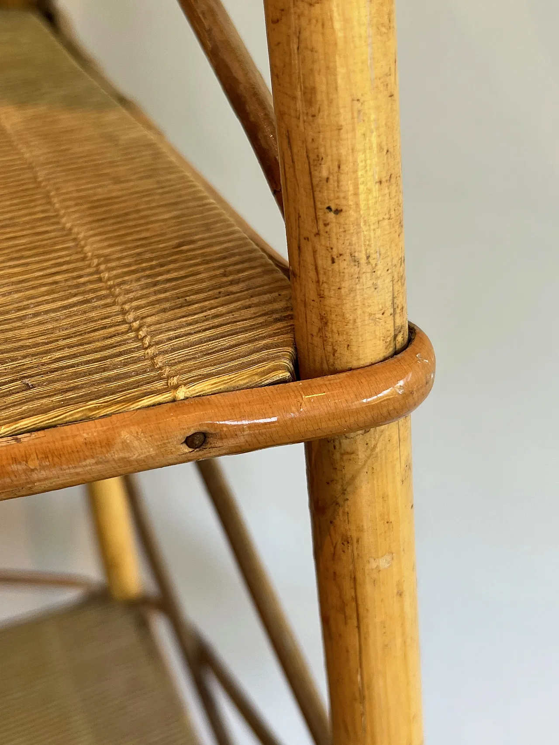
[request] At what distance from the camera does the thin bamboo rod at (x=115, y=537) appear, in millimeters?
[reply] Approx. 735 mm
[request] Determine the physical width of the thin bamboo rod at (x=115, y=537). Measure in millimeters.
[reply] Approx. 28 mm
